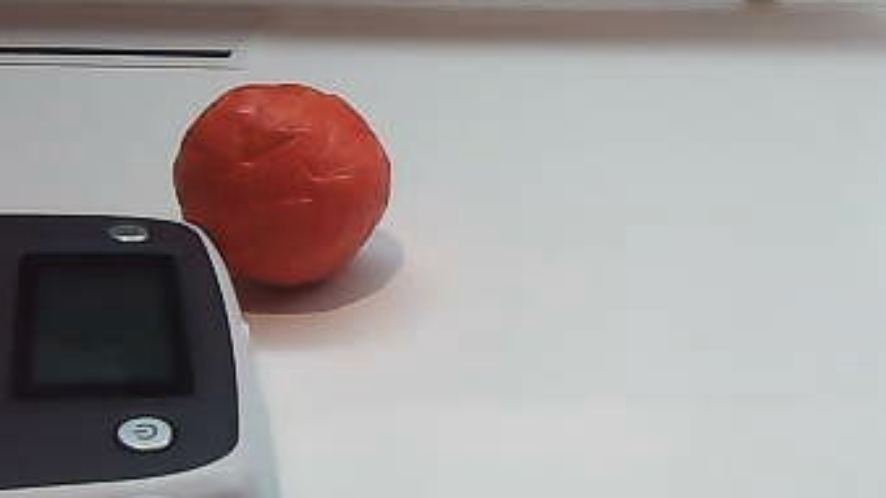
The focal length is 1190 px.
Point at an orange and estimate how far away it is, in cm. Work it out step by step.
Pixel: (284, 174)
Edge pixels: (216, 100), (349, 255)
Span in the image = sqrt((349 - 216)**2 + (255 - 100)**2) = 204 px
Physical span ~ 7.1 cm
Depth = focal length * physical span / span in the image = 1190 * 7.1 / 204 = 41.4 cm
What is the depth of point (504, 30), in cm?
73.0
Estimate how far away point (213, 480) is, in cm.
29.5
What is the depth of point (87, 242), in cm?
38.3
